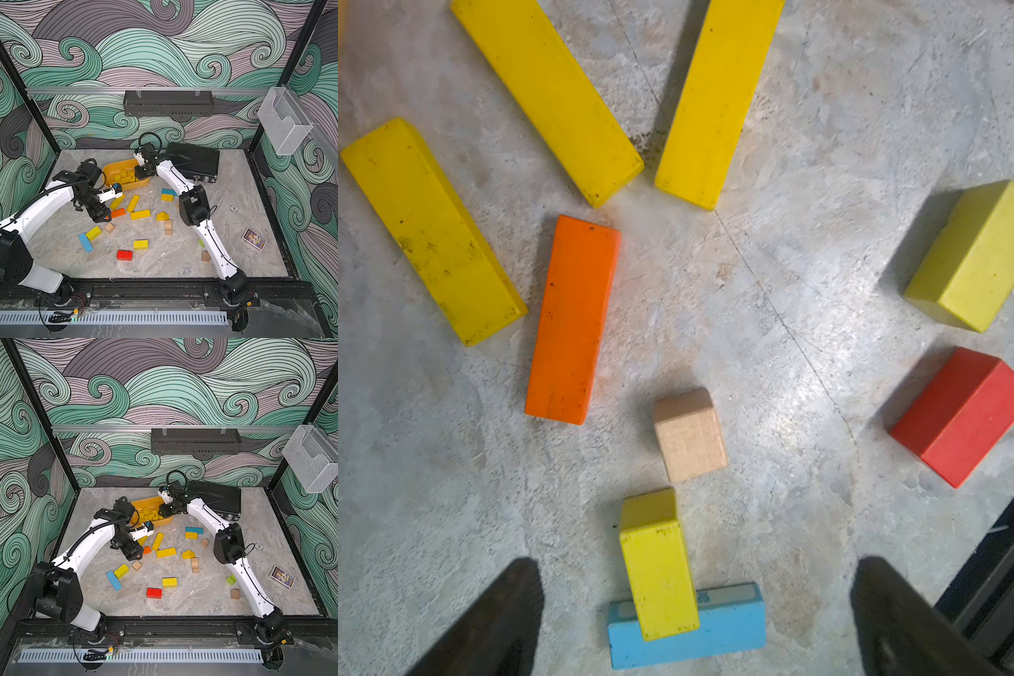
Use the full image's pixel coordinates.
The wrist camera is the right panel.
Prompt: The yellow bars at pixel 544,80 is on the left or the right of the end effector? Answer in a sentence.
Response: Horizontally, the yellow bars at pixel 544,80 is offset from the gripper to the left.

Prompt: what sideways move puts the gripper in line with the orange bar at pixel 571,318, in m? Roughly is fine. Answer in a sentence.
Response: The side-to-side move that centers the gripper on the orange bar at pixel 571,318 is 0.06 m to the left.

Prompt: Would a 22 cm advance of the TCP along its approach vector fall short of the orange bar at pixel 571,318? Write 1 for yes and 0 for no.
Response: 0

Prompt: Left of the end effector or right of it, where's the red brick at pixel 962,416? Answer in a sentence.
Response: Measured against the claw, the red brick at pixel 962,416 lies right.

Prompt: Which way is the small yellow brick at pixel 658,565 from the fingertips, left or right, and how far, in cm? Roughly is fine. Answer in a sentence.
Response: To line the gripper up with the small yellow brick at pixel 658,565, it needs to move 2 cm to the left.

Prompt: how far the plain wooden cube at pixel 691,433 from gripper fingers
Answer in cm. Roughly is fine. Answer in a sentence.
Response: The distance from the fingertips to the plain wooden cube at pixel 691,433 is 9 cm.

